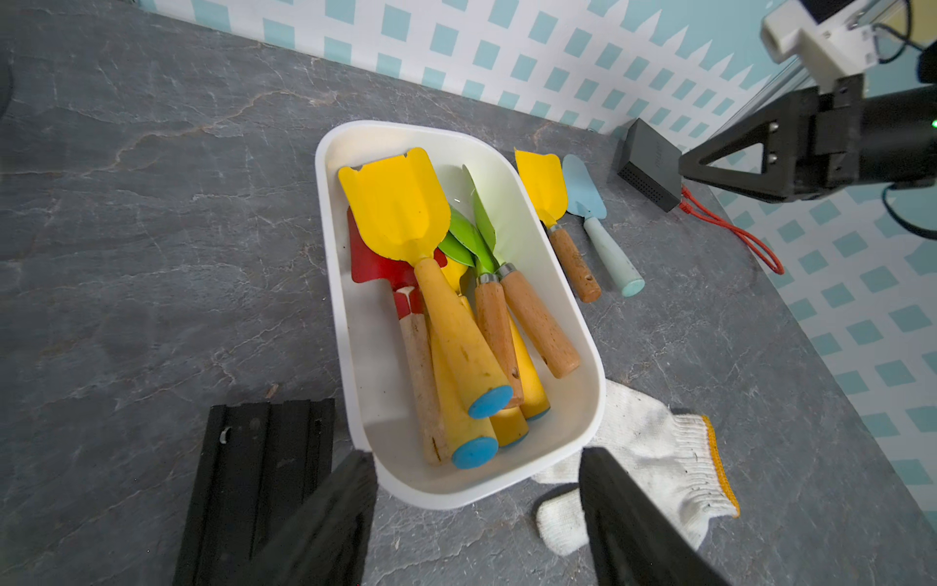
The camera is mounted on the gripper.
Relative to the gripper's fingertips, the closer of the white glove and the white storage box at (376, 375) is the white storage box.
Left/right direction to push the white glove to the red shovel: left.
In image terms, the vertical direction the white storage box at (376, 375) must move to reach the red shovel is up.
